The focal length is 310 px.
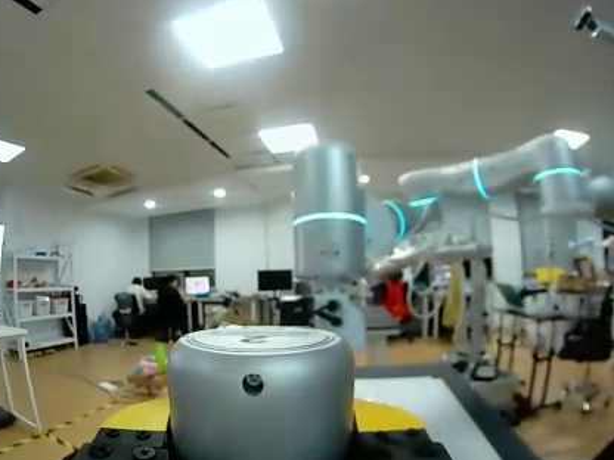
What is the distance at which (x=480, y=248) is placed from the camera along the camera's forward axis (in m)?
1.947

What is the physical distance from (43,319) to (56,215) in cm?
171.9

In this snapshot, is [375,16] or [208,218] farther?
[208,218]

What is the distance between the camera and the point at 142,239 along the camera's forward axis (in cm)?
577.6

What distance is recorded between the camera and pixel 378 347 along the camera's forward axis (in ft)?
5.223

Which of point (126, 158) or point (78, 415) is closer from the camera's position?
point (78, 415)

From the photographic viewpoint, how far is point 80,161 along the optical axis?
3.108m

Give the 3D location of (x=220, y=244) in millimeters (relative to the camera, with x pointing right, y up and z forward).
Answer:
(-1556, -242, 5511)

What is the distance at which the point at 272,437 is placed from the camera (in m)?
0.062

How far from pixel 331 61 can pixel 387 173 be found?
2.622 metres

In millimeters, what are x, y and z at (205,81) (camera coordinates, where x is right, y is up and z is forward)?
(-783, 1245, 2275)

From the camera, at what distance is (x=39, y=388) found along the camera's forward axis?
1.841 m

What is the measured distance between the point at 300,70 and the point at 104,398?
3255 mm

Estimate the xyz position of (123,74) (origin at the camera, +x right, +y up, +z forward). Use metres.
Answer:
(-1.364, 1.276, 1.916)

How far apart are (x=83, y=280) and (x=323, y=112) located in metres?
4.632

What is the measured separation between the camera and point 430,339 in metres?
4.300

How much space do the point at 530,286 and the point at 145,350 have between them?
238.95 inches

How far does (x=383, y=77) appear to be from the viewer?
2401 mm

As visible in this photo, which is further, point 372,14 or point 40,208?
point 40,208

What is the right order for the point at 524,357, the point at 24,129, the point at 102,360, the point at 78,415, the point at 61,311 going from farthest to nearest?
the point at 61,311 → the point at 102,360 → the point at 524,357 → the point at 24,129 → the point at 78,415

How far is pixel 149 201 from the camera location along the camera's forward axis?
4.805 metres

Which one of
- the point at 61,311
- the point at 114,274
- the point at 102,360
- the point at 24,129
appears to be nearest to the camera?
the point at 24,129

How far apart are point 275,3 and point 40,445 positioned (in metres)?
3.123
